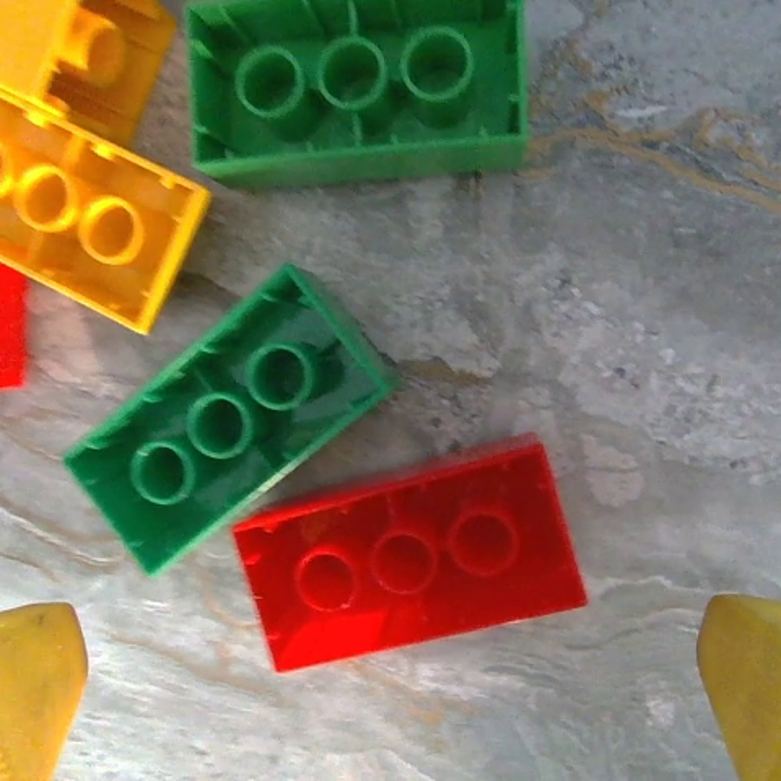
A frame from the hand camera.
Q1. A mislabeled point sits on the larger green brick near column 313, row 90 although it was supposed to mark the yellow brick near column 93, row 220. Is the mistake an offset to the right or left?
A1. right

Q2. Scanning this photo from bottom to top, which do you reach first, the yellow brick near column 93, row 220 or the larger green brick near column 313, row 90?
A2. the yellow brick

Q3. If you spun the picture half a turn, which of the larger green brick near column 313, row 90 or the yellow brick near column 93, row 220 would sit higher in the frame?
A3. the yellow brick

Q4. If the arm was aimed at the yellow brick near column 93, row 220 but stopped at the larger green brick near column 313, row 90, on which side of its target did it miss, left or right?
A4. right

